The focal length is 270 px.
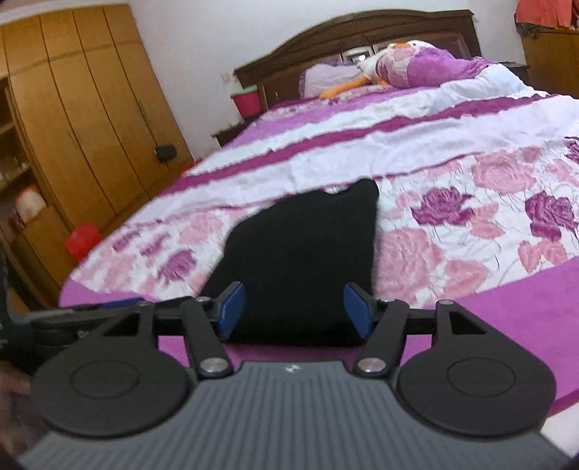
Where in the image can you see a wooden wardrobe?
[72,127]

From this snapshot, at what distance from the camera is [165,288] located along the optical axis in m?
0.393

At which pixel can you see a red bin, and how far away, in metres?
[248, 101], 2.114 metres

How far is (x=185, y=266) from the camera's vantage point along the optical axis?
0.431m

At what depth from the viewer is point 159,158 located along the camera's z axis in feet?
7.806

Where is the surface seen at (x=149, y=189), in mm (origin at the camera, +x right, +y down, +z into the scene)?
(-1348, -315, 2262)

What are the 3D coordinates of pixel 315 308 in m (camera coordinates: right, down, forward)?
(0.018, 0.070, 0.215)

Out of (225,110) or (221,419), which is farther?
(225,110)

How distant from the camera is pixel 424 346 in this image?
0.175m

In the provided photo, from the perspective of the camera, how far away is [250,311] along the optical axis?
248 millimetres

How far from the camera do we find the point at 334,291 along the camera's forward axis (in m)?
0.219

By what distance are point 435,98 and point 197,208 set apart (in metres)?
0.759

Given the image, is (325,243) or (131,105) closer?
(325,243)

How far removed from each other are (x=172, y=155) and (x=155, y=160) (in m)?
0.209

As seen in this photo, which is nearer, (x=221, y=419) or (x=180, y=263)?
(x=221, y=419)

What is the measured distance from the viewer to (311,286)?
235 millimetres

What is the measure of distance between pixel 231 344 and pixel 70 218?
202.4 cm

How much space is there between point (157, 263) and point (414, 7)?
2399 millimetres

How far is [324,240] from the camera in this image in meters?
0.276
